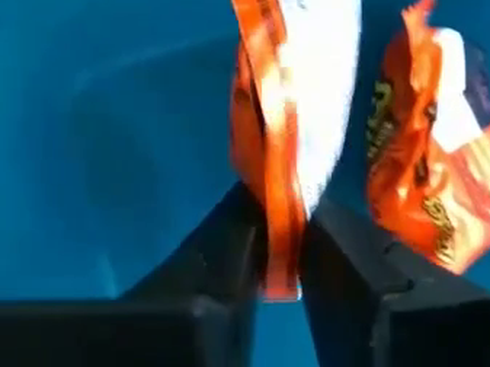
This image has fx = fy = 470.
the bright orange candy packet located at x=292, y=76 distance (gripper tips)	4 cm.
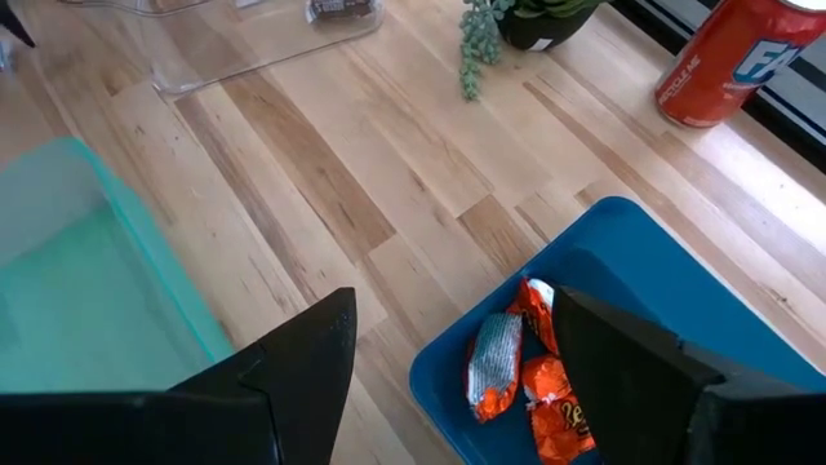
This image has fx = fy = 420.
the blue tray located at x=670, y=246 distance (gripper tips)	22 cm.
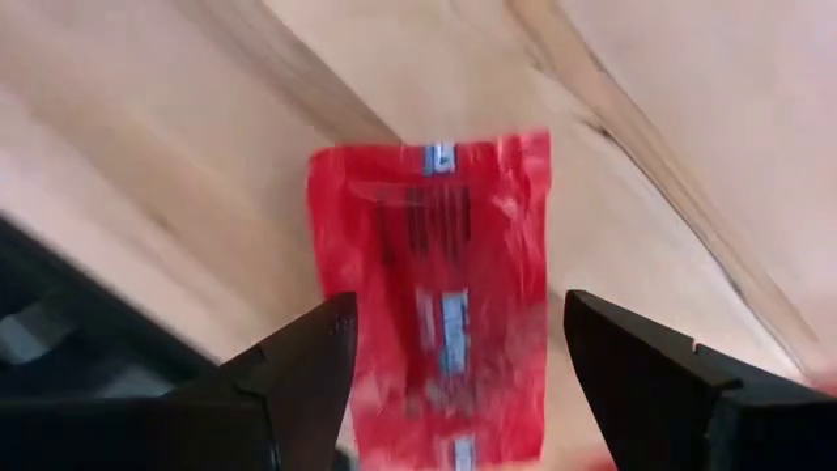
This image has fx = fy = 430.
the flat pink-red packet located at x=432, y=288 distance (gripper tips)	1 cm.
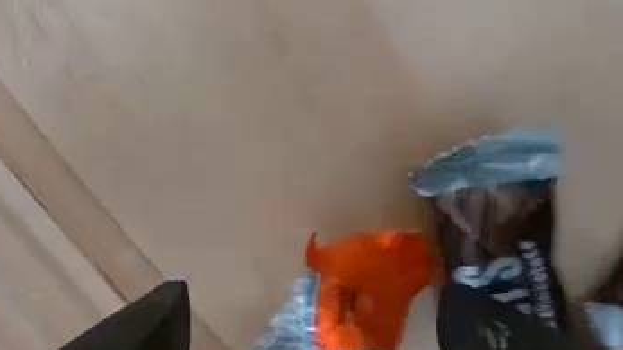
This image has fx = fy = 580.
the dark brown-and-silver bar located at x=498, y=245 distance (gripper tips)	5 cm.
